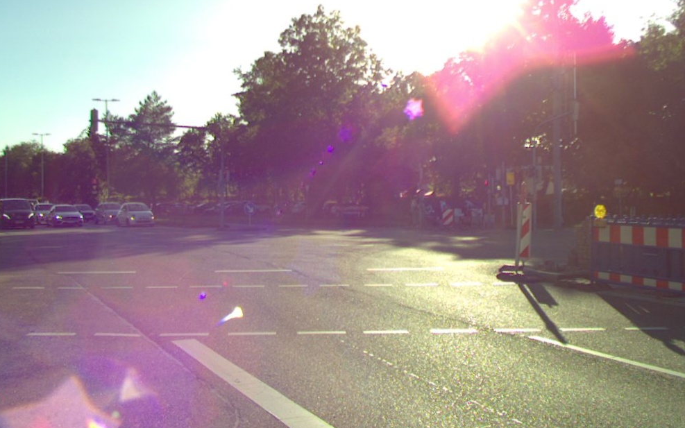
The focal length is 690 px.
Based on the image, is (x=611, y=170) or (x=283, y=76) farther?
(x=283, y=76)

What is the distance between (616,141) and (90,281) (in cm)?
4334

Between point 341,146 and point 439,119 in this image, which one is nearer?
point 439,119

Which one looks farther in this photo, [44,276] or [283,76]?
[283,76]

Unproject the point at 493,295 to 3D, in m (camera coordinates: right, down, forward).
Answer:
(2.22, 1.16, 10.53)

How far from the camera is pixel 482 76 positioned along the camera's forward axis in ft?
194

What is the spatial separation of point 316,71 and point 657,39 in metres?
28.7

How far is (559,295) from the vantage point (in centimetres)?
1065

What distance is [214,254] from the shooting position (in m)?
18.2

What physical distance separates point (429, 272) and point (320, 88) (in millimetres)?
45768

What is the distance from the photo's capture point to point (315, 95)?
5609 cm

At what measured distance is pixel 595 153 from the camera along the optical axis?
48.1m

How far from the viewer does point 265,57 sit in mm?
57466

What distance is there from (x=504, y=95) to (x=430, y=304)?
4682cm

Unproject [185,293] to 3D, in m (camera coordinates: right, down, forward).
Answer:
(-2.43, 1.18, 10.57)

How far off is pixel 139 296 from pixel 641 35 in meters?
60.5

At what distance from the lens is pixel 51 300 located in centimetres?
973

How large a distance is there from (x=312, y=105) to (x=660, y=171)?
2755cm

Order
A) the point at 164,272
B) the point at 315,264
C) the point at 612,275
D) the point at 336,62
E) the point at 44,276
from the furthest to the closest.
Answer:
the point at 336,62, the point at 315,264, the point at 164,272, the point at 44,276, the point at 612,275

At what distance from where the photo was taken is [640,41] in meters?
60.0

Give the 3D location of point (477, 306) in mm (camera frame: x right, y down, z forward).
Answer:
(1775, 1188, 9425)

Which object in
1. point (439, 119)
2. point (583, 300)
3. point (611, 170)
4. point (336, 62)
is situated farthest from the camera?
point (336, 62)

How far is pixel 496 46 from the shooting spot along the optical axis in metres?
60.5
